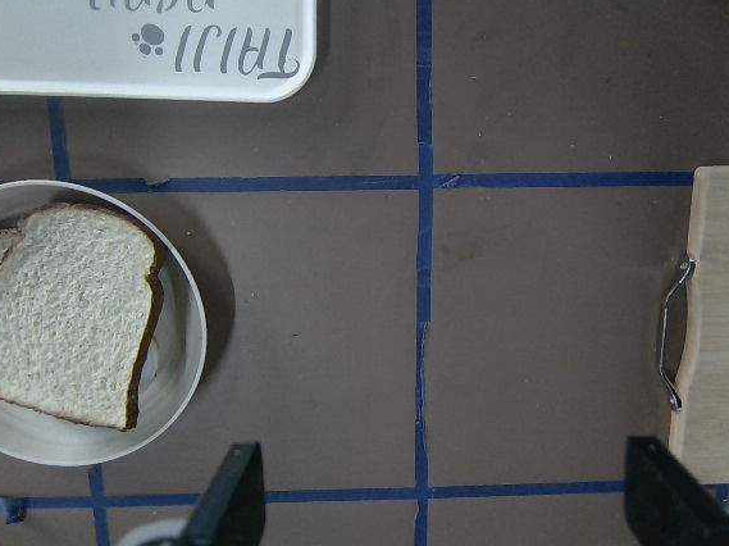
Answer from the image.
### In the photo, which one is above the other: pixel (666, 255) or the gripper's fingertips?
pixel (666, 255)

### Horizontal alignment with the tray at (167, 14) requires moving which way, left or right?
left

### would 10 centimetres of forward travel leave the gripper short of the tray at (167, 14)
yes

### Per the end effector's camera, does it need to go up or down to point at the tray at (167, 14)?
up

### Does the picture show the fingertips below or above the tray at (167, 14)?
below

